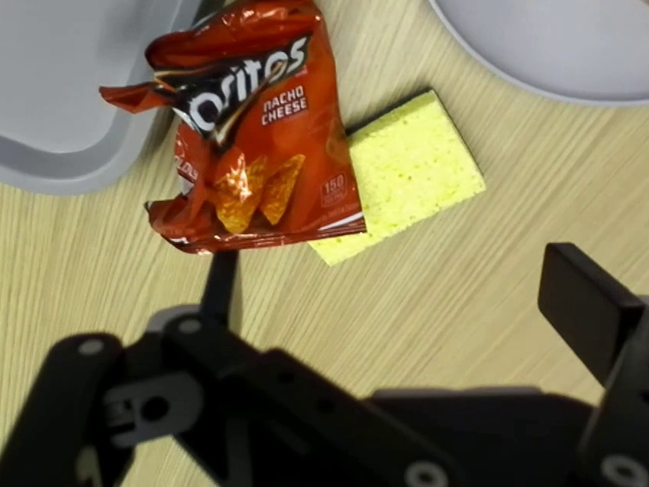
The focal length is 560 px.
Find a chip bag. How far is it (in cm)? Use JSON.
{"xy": [246, 69], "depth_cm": 23.3}
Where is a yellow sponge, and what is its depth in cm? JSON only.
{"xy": [415, 168], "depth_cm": 31.6}
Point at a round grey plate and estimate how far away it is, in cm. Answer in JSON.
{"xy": [554, 27], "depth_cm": 28.1}
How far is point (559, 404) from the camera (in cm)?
9.0
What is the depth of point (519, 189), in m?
0.348
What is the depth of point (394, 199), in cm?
32.8
